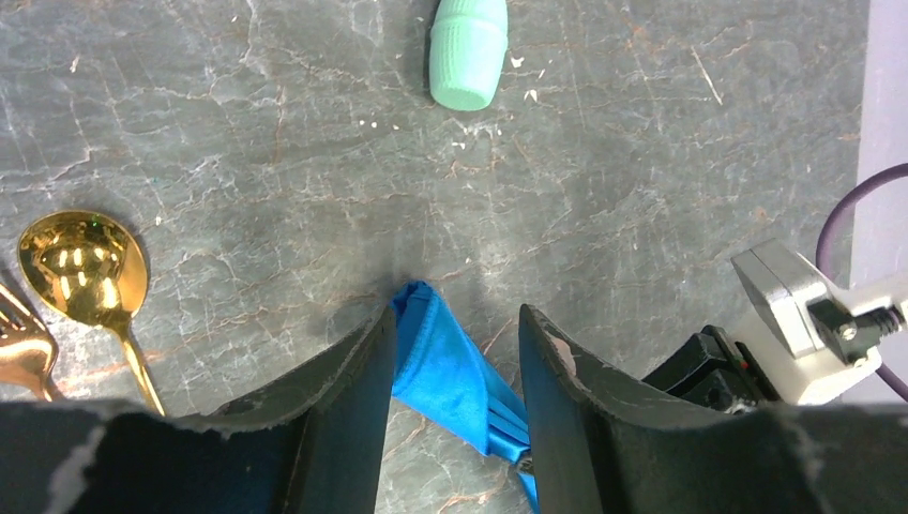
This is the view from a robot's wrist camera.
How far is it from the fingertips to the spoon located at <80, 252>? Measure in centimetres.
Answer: 15.4 centimetres.
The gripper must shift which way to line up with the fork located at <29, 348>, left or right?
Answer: Left.
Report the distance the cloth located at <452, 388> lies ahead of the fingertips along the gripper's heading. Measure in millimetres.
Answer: 13 millimetres.
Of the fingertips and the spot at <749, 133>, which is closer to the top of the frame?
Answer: The spot at <749, 133>.
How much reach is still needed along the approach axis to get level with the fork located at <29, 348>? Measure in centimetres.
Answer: 1.5 centimetres.
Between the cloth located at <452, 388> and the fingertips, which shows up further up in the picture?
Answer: The fingertips.
